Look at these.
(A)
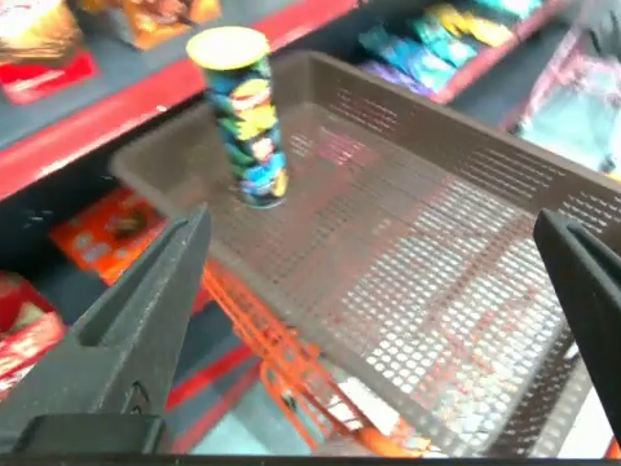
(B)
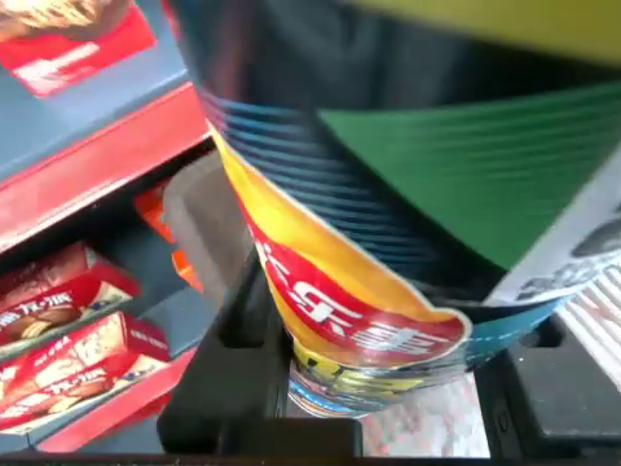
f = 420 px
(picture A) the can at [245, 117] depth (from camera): 45.1 cm
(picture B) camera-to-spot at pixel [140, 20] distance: 33.7 cm
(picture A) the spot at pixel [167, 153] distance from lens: 56.7 cm
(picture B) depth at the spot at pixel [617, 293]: 32.9 cm
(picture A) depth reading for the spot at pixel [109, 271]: 81.0 cm
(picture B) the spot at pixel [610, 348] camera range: 31.7 cm
